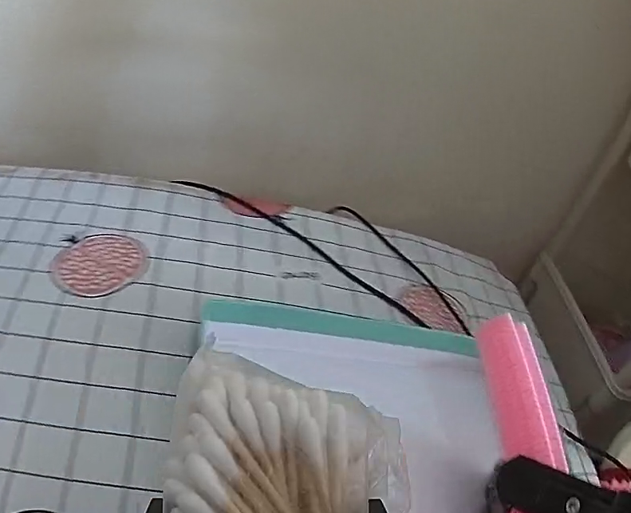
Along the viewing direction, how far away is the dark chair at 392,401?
The camera can't see the dark chair from here.
Where in the image can you see the teal-rimmed white tray?
329,325
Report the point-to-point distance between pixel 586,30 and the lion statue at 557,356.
I'd need a view that shows the lion statue, and this one doesn't.
